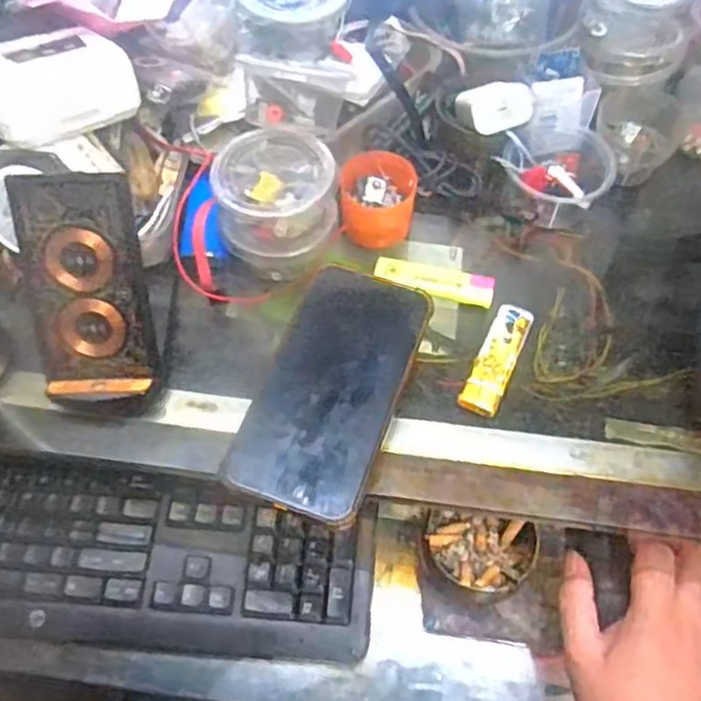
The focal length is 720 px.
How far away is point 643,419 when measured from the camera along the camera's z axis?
1.517ft

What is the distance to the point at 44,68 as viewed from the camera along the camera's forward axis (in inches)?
16.80

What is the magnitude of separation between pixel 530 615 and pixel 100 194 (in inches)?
15.74

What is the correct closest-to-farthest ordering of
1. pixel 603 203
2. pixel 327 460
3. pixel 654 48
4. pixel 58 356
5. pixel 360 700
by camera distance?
pixel 327 460
pixel 58 356
pixel 360 700
pixel 654 48
pixel 603 203

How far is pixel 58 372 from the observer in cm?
45.1

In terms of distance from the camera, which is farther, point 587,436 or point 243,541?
point 243,541

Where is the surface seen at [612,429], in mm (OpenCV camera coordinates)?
(166, 50, 459)

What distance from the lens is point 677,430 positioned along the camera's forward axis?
0.46 metres

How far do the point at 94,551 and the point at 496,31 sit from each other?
491 millimetres

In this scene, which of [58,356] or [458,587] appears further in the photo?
[458,587]

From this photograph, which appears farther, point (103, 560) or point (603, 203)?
point (603, 203)

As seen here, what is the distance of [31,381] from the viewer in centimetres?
48.0

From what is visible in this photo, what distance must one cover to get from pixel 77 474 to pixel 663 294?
0.45 metres

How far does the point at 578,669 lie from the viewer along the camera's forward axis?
45.3 centimetres

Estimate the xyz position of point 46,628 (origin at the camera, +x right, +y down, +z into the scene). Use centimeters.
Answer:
(-21.0, 19.2, 50.2)

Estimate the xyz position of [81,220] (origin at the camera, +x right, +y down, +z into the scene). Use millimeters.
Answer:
(-152, -74, 409)

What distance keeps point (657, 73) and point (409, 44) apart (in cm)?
19.3

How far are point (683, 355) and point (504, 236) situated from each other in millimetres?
184

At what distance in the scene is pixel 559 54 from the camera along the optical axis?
54.5 centimetres

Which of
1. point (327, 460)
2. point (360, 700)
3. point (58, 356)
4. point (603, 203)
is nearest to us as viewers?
point (327, 460)

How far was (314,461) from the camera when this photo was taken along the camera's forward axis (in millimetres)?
403

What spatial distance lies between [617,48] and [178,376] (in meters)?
0.40

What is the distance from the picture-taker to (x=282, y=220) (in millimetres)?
472
